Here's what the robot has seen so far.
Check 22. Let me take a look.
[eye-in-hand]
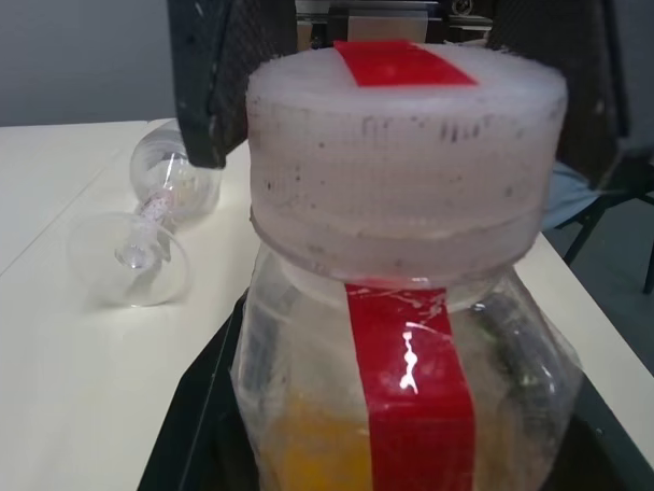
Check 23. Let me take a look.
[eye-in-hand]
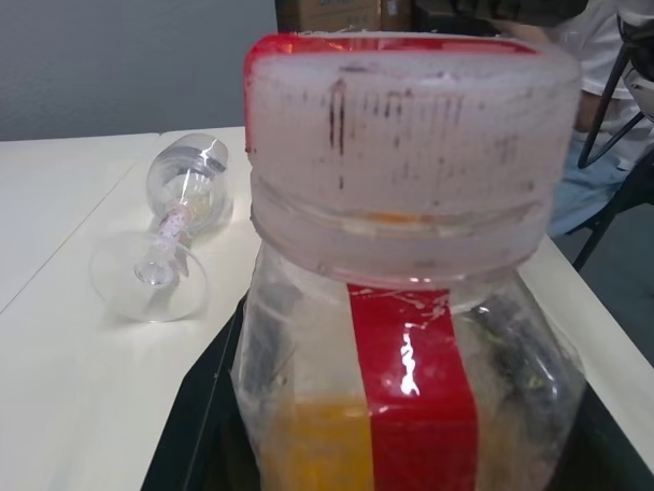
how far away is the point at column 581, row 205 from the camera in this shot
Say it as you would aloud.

nine hundred eighty-eight millimetres

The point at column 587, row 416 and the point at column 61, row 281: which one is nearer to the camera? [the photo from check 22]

the point at column 587, row 416

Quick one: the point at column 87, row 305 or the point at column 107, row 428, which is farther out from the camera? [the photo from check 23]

the point at column 87, row 305

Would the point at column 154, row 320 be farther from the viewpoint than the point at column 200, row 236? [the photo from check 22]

nope

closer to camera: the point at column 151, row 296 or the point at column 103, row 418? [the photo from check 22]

the point at column 103, row 418

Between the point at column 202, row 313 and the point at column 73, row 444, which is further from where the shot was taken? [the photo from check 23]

the point at column 202, row 313

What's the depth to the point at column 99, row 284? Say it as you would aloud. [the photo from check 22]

two hundred eighty-four millimetres

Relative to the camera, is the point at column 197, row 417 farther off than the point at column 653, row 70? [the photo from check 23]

nope

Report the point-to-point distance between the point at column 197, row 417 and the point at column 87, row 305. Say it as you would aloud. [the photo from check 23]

two hundred seventy-nine millimetres

